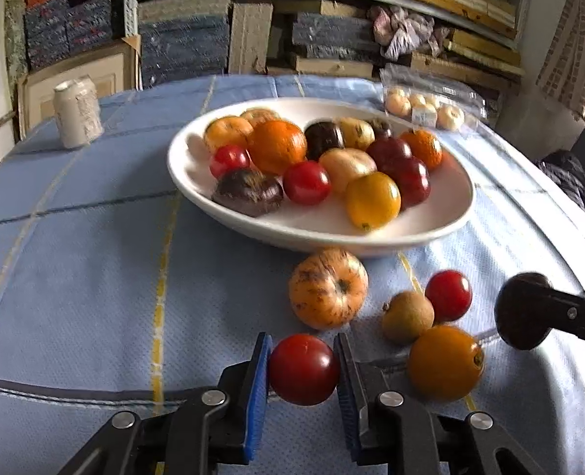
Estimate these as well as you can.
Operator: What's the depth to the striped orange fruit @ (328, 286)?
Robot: About 14 cm.
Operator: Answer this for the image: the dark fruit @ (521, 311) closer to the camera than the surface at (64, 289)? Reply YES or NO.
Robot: YES.
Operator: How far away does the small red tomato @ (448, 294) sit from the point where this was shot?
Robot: 15 cm, roughly.
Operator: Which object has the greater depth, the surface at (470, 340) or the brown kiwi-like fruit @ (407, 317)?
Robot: The brown kiwi-like fruit @ (407, 317), by depth.
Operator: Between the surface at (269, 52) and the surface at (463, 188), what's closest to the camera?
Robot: Pretty sure it's the surface at (463, 188).
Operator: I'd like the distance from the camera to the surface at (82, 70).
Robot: Maybe 88 cm.
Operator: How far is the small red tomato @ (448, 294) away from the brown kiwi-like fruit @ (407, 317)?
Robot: Estimated: 3 cm.
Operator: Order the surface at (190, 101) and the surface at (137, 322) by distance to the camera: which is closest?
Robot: The surface at (137, 322) is nearer the lens.
